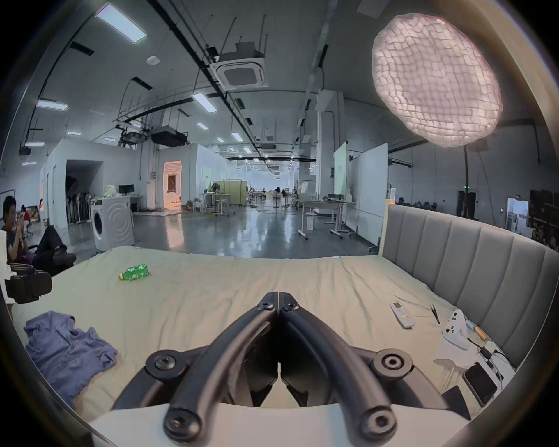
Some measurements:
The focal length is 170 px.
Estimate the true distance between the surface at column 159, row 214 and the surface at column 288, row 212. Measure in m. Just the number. 4.98
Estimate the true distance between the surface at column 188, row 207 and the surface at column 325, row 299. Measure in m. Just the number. 6.93
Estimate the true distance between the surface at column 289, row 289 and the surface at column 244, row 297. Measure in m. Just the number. 0.19
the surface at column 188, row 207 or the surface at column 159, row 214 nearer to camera surface at column 159, row 214
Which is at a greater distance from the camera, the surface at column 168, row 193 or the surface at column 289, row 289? surface at column 168, row 193
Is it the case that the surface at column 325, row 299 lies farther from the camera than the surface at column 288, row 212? nope
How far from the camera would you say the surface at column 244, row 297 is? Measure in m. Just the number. 0.57
